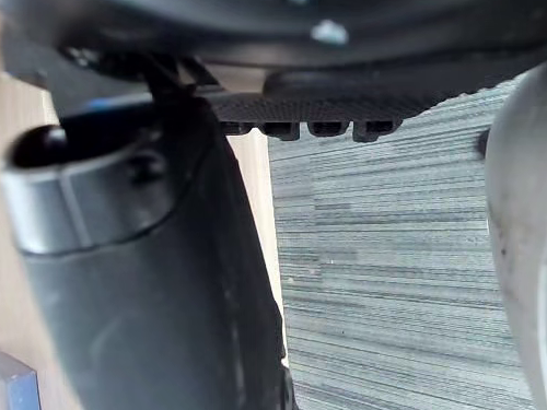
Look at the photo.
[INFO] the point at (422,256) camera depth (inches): 25
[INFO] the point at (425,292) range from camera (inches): 25
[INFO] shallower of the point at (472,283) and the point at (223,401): point at (223,401)
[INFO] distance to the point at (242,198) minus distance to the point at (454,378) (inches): -22
